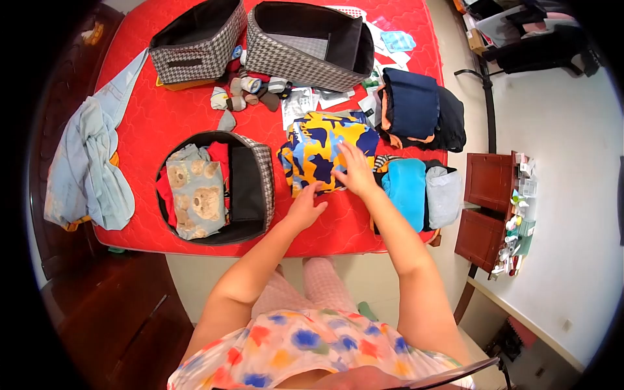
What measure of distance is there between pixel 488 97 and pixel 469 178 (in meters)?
0.819

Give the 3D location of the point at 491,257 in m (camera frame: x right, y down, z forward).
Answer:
(1.129, 0.396, 1.017)

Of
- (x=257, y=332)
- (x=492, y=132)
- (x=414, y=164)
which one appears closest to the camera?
(x=257, y=332)

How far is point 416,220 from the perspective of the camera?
73.9cm

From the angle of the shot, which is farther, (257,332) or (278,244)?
(278,244)

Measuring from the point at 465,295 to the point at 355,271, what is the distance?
1372 mm

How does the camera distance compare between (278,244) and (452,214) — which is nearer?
(278,244)

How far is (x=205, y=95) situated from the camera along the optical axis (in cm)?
60.8

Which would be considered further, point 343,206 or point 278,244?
point 343,206

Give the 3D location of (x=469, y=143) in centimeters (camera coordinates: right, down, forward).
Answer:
(111.9, -46.8, 126.9)

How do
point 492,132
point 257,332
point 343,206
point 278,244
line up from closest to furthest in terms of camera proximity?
point 257,332, point 278,244, point 343,206, point 492,132

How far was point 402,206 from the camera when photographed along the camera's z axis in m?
0.704

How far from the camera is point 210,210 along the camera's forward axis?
0.601 metres

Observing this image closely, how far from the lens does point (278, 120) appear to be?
2.293 ft

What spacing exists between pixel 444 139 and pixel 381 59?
458mm

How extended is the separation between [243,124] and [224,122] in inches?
3.07

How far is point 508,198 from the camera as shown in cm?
92.0

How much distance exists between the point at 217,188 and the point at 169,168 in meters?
0.203

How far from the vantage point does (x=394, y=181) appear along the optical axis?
0.706m

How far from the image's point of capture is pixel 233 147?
685 mm

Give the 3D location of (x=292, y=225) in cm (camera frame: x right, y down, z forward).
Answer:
(-8.2, 5.3, 43.1)

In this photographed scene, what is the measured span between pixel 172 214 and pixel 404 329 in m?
0.786

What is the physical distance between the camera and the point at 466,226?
1.333 m
